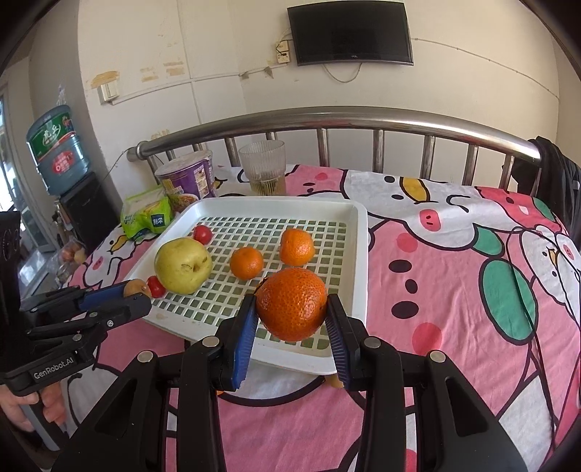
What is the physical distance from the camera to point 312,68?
3.816 ft

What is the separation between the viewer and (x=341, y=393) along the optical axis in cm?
16.2

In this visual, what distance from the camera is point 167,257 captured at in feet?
0.723

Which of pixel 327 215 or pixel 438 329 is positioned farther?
pixel 327 215

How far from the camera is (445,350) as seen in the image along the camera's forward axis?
0.548ft

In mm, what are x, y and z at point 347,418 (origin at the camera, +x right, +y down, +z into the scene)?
(51, 151, 142)

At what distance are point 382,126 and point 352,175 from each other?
0.150m

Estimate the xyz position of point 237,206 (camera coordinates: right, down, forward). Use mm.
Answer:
(-90, -65, 382)

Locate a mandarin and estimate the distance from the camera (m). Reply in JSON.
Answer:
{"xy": [291, 304], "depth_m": 0.101}

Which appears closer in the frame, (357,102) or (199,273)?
(199,273)

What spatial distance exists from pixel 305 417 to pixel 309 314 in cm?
12.7

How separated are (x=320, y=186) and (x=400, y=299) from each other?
0.983 ft

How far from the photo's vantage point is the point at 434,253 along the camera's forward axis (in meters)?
0.269

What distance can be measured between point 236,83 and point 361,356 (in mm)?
1809

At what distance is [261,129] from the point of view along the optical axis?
54.1cm

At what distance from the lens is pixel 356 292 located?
0.205 metres

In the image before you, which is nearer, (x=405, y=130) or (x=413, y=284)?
(x=413, y=284)

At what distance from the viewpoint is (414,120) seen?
1.326ft
